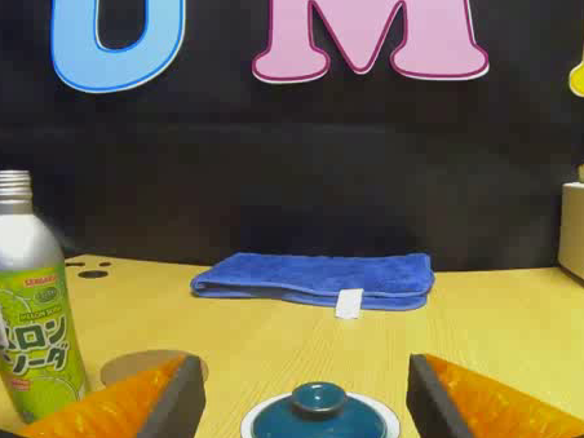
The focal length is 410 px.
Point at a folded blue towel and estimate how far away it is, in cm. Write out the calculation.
Location: (315, 278)
Opposite edges: (191, 284), (432, 285)
Span in the image = √((432 - 191)² + (285 - 284)²) = 241 px
Actual span ≈ 35.9 cm
Depth = focal length × actual span / span in the image = 410 × 35.9 / 241 = 61.1 cm
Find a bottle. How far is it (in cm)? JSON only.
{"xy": [29, 304], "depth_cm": 17.5}
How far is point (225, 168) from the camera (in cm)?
70.3
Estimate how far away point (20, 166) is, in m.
0.72
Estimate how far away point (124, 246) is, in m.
0.78
